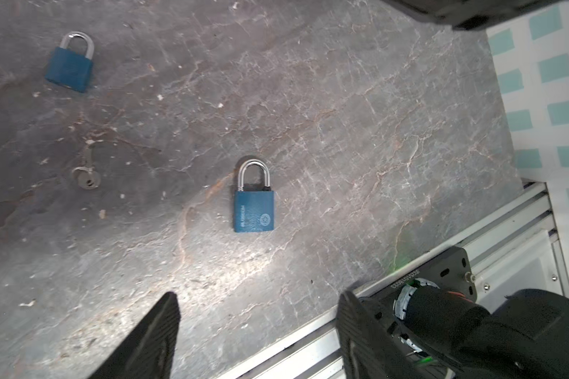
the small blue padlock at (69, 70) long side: 46 millimetres.
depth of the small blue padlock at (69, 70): 184 millimetres.
